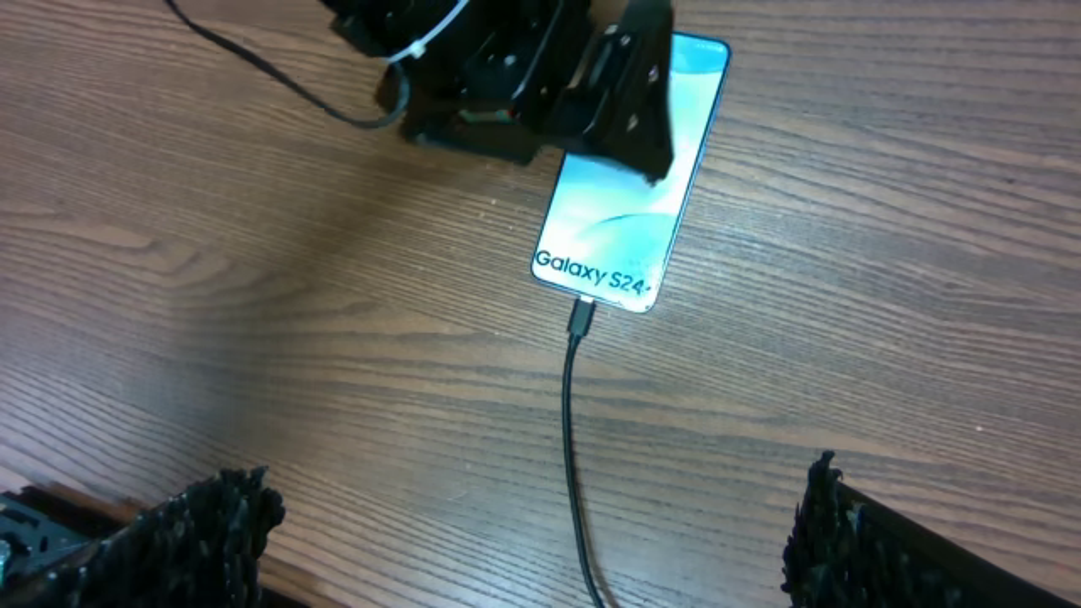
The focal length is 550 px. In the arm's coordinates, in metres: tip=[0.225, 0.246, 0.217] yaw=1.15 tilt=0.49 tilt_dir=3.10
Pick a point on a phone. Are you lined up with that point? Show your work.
Phone: pixel (617, 201)
Spot straight below the gripper: (614, 372)
Offset right in the picture ≈ 0.002 m
Offset up in the picture ≈ 0.097 m
Picture right, in the arm's axes = (cos(yaw), sin(yaw)) = (cos(1.15), sin(1.15)) = (0.408, 0.913)
Picture up, in the arm's axes = (-sin(yaw), cos(yaw)) = (-0.913, 0.408)
Move = offset right · picture right + offset up · picture up = 0.002 · (0.408, 0.913) + 0.097 · (-0.913, 0.408) = (-0.088, 0.041) m
New position = tip + move = (0.225, 0.246) + (-0.088, 0.041) = (0.137, 0.287) m
Length of the move = √((-0.088)² + 0.041²) = 0.097 m
Lined up (within 0.02 m)? 0.097 ≥ 0.02, so no
